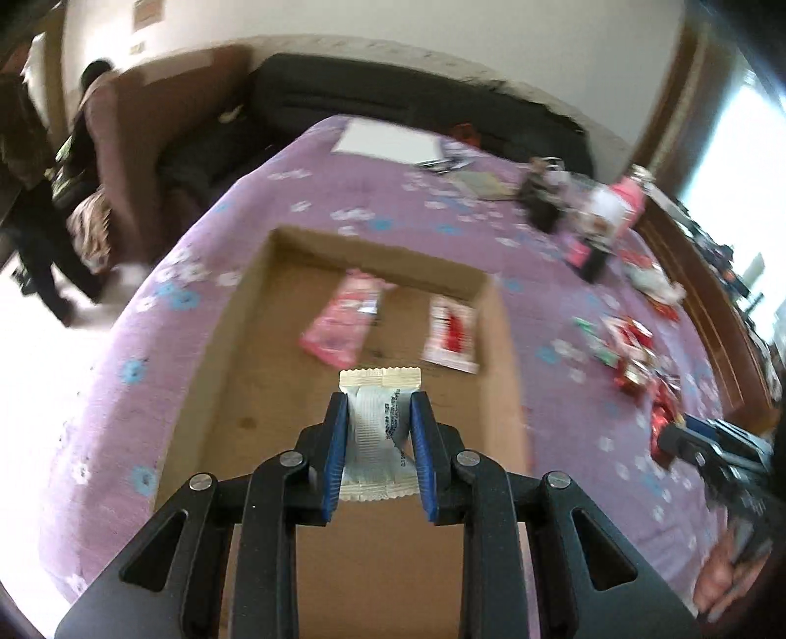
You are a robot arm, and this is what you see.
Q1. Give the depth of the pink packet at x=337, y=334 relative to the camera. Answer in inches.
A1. Close to 8.3 in.

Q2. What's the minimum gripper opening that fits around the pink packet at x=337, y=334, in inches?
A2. The pink packet at x=337, y=334: about 1.4 in.

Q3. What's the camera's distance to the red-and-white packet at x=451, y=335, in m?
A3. Roughly 0.236 m from the viewpoint.

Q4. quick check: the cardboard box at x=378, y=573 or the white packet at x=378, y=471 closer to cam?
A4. The white packet, I think.

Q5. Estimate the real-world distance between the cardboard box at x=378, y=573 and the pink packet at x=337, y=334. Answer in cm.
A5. Roughly 16.2 cm in a straight line.

